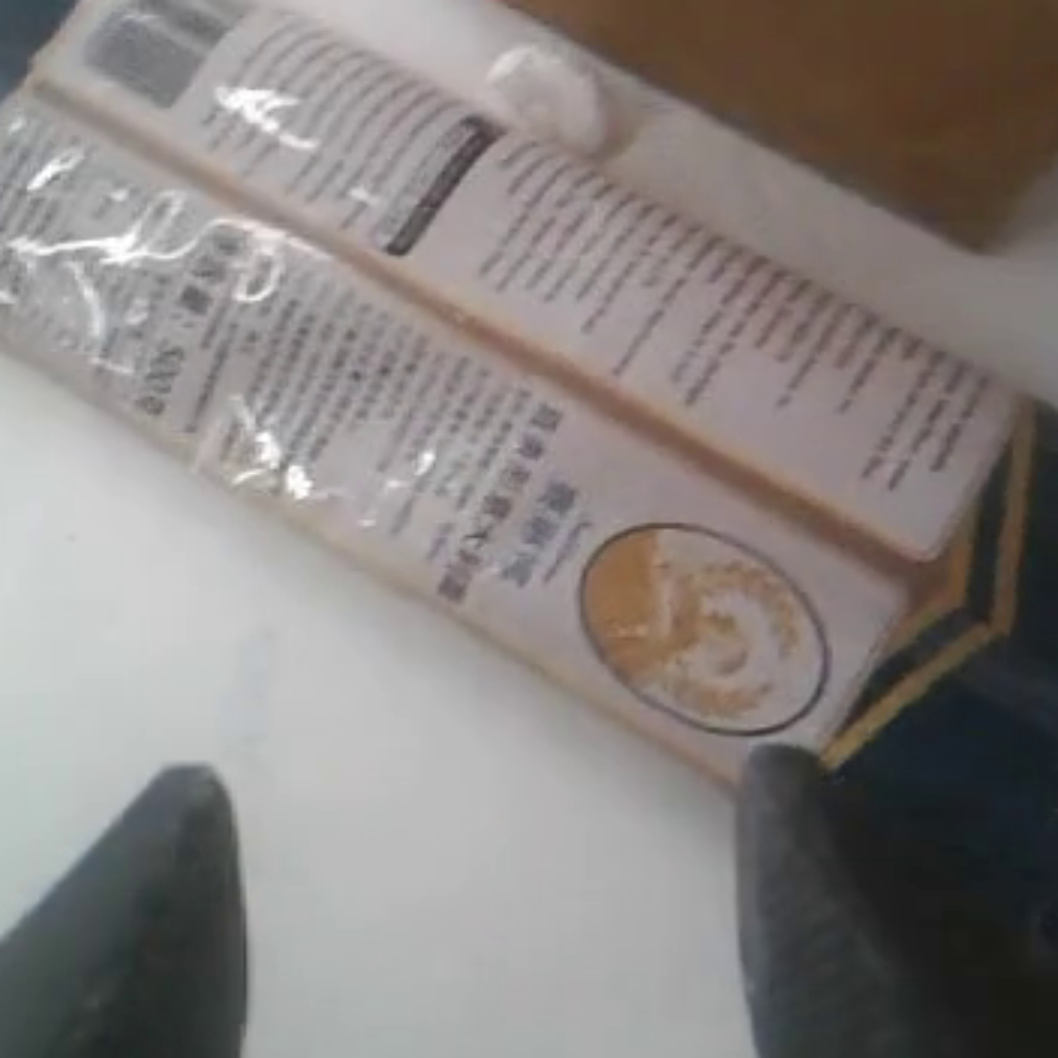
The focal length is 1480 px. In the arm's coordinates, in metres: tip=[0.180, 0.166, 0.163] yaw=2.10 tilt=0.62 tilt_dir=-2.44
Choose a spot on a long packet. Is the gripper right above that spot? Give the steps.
Long packet: pixel (461, 467)
Going straight down, the gripper lands at: (545, 878)
Offset right in the picture ≈ -0.015 m
Offset up in the picture ≈ 0.074 m
Picture right, in the arm's axes = (cos(yaw), sin(yaw)) = (cos(2.10), sin(2.10)) = (-0.505, 0.863)
Picture up, in the arm's axes = (-sin(yaw), cos(yaw)) = (-0.863, -0.505)
Move = offset right · picture right + offset up · picture up = -0.015 · (-0.505, 0.863) + 0.074 · (-0.863, -0.505) = (-0.056, -0.050) m
New position = tip + move = (0.180, 0.166) + (-0.056, -0.050) = (0.124, 0.116) m
Length of the move = √((-0.056)² + (-0.050)²) = 0.075 m
Lined up (within 0.02 m)? 0.075 ≥ 0.02, so no
